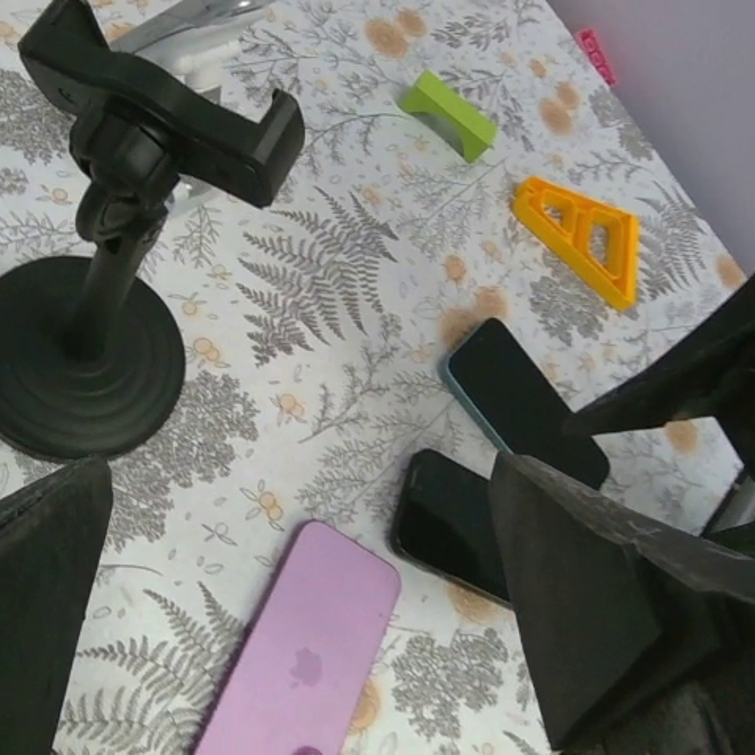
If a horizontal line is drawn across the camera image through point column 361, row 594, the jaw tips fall above it.
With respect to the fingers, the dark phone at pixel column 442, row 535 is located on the right.
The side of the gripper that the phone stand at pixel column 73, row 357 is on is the left.
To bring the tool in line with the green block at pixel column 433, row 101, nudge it right.
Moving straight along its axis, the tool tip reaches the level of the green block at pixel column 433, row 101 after 419 millimetres.
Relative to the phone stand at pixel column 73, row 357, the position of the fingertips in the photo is lower.
